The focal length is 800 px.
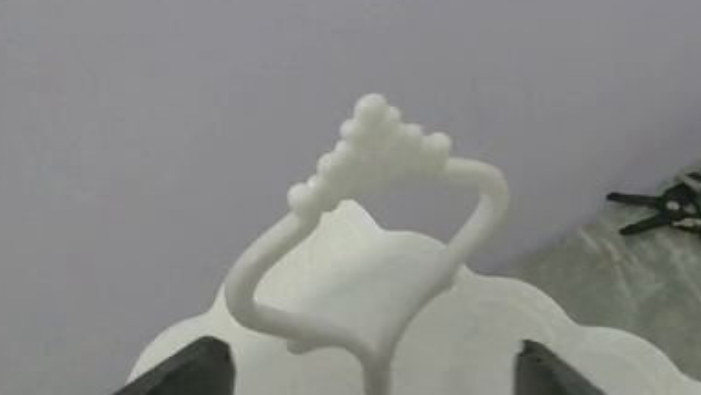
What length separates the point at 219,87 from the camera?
1.250ft

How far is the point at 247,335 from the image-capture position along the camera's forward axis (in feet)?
0.70

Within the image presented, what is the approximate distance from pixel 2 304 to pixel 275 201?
0.14m

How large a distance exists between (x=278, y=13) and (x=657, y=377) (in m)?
0.25

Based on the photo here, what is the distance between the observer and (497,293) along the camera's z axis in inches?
8.65

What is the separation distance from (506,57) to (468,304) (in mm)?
283

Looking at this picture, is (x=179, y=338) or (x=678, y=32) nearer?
(x=179, y=338)

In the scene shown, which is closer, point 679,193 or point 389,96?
point 389,96

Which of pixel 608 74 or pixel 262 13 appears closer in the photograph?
pixel 262 13

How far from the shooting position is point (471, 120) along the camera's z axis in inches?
19.11

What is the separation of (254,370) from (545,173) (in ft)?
1.27

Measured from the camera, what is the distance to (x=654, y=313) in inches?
20.98

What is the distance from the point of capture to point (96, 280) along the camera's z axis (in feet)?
1.31

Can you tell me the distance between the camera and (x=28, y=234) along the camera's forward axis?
36.5 cm

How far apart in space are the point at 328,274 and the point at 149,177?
187mm

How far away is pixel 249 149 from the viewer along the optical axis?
1.338 feet

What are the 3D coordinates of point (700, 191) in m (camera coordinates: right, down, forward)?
(0.274, -0.004, 0.606)

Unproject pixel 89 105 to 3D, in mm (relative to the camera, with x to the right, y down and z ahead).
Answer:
(-111, -38, 350)

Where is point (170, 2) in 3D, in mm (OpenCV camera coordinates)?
(-75, -81, 345)

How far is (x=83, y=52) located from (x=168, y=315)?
15.8 cm

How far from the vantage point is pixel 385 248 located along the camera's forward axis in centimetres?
23.0

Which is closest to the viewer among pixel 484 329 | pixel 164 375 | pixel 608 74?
pixel 164 375

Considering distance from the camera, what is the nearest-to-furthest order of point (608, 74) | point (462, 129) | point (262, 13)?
point (262, 13), point (462, 129), point (608, 74)
